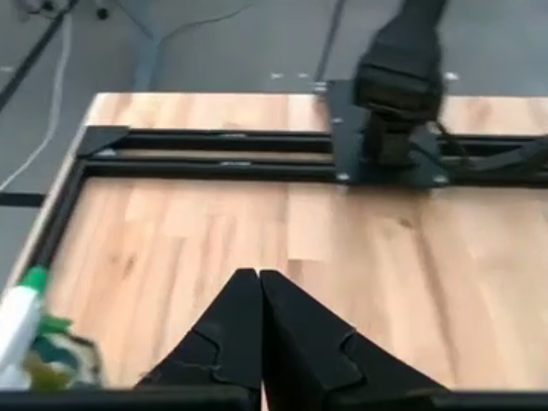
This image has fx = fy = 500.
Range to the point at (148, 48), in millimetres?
Around 2304 millimetres.
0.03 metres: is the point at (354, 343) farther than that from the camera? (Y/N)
Y
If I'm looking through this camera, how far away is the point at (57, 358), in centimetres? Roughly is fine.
The camera is 28 centimetres from the point at (57, 358).
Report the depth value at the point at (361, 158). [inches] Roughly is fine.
Approximately 24 inches.
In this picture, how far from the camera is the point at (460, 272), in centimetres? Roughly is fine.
Maybe 52 centimetres.
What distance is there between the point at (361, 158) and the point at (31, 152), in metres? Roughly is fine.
I'd say 1.77 metres.
